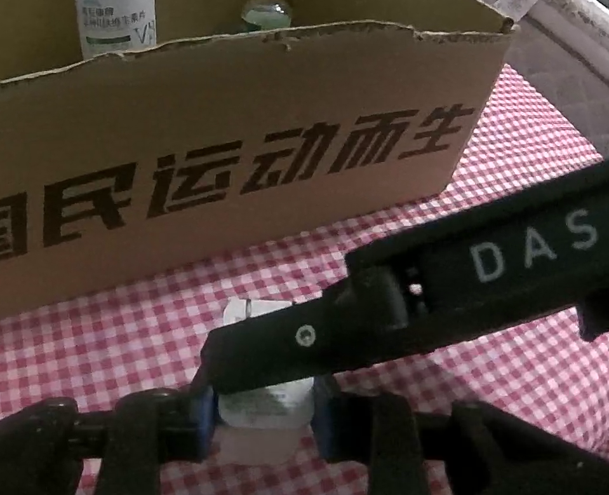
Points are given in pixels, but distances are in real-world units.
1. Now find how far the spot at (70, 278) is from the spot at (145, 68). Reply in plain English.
The spot at (145, 68) and the spot at (70, 278) are 10.0 centimeters apart.
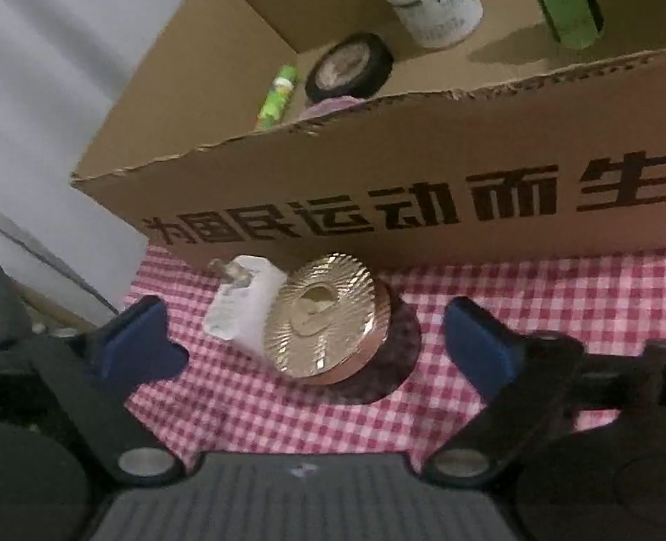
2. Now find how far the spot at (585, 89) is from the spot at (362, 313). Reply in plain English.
The spot at (362, 313) and the spot at (585, 89) are 12.0 centimeters apart.
